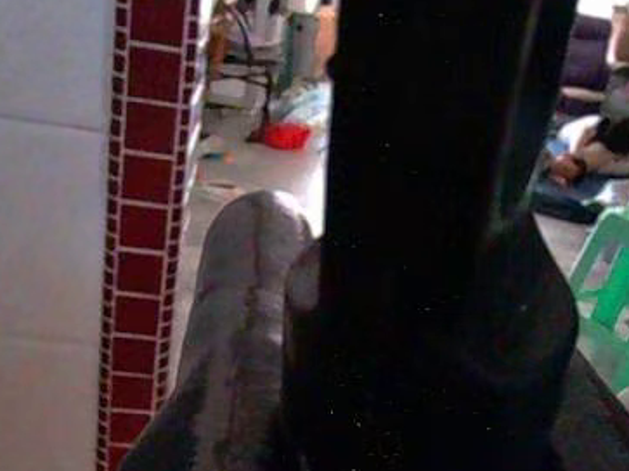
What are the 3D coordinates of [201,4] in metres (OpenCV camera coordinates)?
(-0.091, -0.188, 0.588)

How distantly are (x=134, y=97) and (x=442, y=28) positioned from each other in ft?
1.92

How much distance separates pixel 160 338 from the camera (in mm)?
726

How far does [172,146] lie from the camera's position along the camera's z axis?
0.64m

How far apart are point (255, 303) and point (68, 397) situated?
29.40 inches

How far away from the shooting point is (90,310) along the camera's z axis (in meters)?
0.71

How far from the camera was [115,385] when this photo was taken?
0.75 meters

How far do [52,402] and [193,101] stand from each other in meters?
0.37

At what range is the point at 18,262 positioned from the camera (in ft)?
2.25

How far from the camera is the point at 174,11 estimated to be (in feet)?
1.91

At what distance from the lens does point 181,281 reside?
714 millimetres

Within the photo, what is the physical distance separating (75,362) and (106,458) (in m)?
0.14

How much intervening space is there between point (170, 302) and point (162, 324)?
0.03 m

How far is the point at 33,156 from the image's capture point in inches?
25.33

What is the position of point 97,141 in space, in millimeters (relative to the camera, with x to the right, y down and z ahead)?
(-190, -83, 631)

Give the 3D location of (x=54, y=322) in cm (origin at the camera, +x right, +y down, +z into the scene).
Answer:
(-26.2, 8.9, 71.5)

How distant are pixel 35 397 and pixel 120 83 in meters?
0.36

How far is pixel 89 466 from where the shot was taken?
2.624 feet
